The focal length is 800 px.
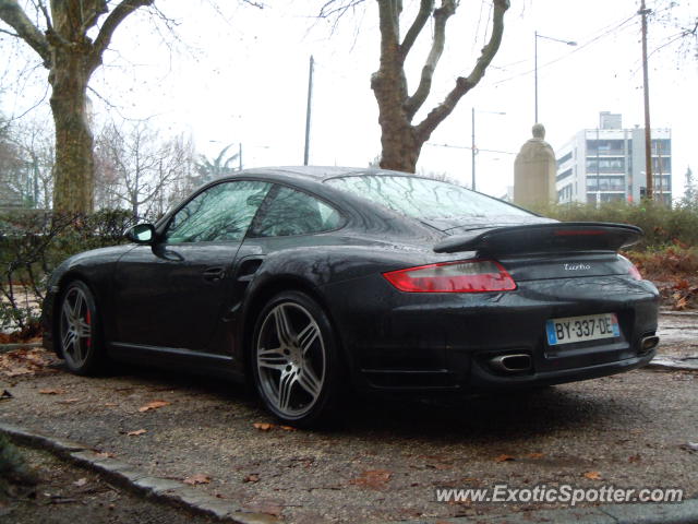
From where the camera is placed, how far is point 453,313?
3.29 m

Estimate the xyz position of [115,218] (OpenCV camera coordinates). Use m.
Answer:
(-2.41, -0.44, 8.25)

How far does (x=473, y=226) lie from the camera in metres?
3.80

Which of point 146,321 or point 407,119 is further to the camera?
point 407,119

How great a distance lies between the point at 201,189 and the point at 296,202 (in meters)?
0.98

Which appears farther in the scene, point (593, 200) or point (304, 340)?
point (593, 200)

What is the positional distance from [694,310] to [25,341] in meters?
7.08

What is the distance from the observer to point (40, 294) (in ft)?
23.3

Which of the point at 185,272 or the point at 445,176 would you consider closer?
the point at 185,272

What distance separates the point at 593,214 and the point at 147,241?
15830mm

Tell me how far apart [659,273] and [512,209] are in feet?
28.0

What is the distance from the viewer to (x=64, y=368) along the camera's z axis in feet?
19.6

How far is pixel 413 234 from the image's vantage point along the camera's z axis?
3.68m

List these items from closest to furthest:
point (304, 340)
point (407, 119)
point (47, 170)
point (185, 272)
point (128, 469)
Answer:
point (128, 469), point (304, 340), point (185, 272), point (407, 119), point (47, 170)

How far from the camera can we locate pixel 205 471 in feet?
10.8

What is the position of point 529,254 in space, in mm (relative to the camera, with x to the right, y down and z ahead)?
(791, -31, 3504)

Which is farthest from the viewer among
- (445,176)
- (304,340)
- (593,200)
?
(445,176)

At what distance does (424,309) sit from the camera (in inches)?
131

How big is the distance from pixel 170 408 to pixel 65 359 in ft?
5.01

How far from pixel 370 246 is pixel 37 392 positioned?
104 inches

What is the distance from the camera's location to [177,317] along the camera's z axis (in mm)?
4656

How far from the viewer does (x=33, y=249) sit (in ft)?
22.8

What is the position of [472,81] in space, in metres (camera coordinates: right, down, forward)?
(2.25, -3.28, 14.52)
